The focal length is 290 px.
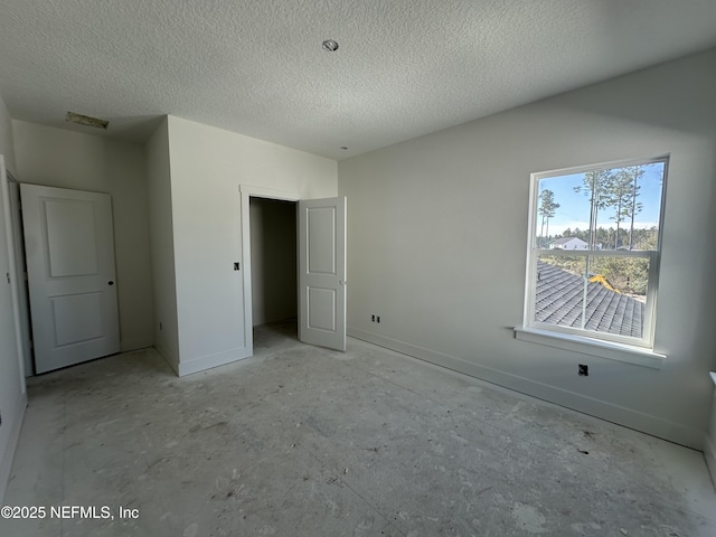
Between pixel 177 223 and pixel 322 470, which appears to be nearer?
pixel 322 470

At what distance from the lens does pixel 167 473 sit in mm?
1797

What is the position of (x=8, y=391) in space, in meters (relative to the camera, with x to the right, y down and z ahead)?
(-2.41, 0.85, 2.03)

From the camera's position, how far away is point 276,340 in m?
4.24

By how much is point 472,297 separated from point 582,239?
107cm

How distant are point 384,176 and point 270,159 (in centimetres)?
147

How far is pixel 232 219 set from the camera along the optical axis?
11.1 feet

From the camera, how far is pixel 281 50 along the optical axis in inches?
76.0

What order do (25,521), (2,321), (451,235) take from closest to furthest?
(25,521) → (2,321) → (451,235)

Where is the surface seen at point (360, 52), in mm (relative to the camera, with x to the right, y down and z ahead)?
(19, -1445, 1962)

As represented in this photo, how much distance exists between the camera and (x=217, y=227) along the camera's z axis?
3279 millimetres

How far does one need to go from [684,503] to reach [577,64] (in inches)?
109

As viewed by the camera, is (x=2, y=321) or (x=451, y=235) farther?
(x=451, y=235)

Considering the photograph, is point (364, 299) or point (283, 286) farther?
point (283, 286)

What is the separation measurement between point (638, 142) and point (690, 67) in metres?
0.49

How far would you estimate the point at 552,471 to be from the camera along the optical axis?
6.02 ft

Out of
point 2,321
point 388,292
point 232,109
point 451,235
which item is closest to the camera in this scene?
point 2,321

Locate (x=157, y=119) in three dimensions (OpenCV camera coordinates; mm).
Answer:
(-2047, -1522, 2996)

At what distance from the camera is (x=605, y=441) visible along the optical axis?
83.2 inches

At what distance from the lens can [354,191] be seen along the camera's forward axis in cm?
432

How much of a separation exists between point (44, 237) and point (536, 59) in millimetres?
4822

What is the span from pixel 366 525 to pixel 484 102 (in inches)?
126

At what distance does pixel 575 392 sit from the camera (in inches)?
98.0
